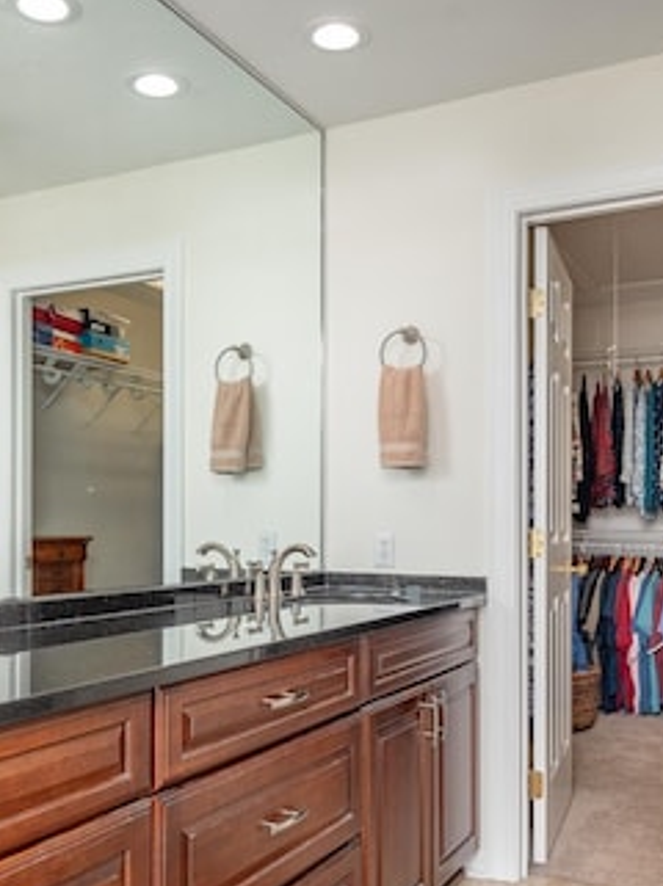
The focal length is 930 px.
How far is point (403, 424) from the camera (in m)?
2.957
